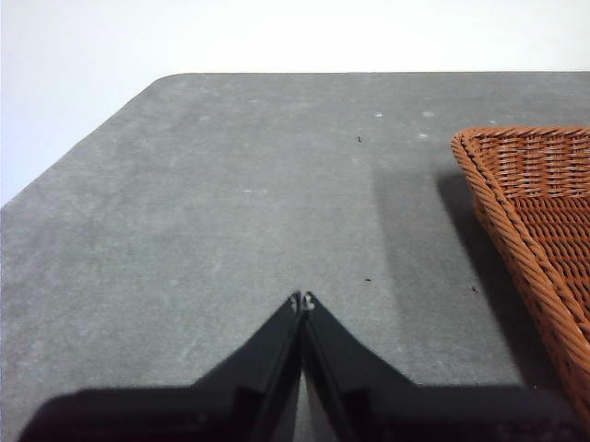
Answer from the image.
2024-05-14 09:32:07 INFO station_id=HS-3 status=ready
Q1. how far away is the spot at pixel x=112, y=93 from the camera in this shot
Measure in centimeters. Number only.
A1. 75.3

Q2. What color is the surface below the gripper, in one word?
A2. Gray

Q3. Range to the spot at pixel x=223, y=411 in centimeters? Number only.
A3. 5.3

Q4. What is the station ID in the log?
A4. HS-3

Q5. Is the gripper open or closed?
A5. The gripper is closed.

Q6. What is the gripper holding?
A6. Nothing

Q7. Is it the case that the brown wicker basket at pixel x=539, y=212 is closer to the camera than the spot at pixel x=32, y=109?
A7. Yes.

